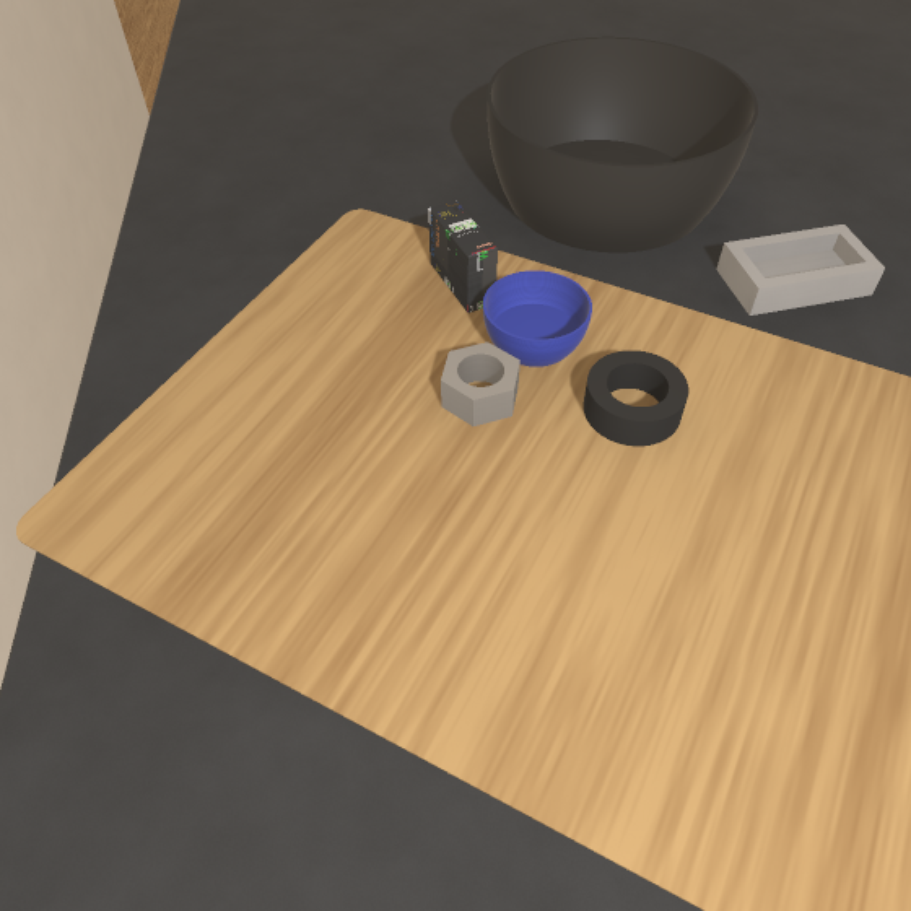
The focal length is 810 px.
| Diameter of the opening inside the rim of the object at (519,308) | 2.3 inches |
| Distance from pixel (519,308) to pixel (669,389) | 4.3 inches |
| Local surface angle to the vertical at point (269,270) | 89 deg |
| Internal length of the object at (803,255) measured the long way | 2.6 inches |
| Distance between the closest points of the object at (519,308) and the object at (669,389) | 0.7 inches |
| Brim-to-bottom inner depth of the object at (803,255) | 0.5 inches |
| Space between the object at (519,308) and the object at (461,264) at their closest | 0.3 inches |
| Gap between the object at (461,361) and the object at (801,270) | 6.0 inches |
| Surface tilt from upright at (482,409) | 0 deg |
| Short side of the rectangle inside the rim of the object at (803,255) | 1.2 inches |
